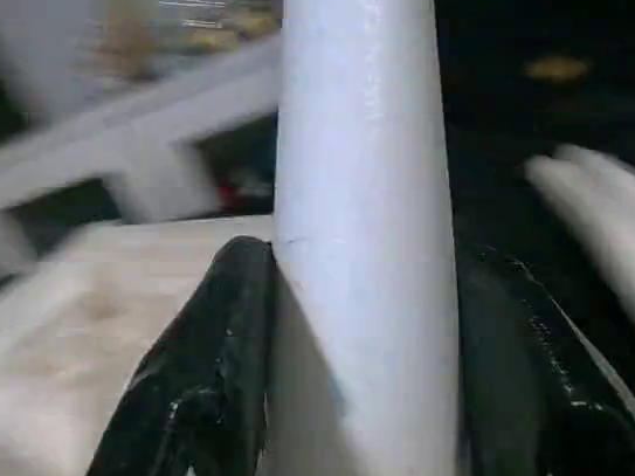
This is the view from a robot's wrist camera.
1. Estimate depth: the surface at (34, 447). Measure in centimetres.
33.4
2. how far apart the surface at (315, 455) and the surface at (34, 447)
Measure in centimetres.
33.7
3. Of the surface at (351, 456) and the surface at (20, 436), which sits deeper in the scene?
surface at (20, 436)
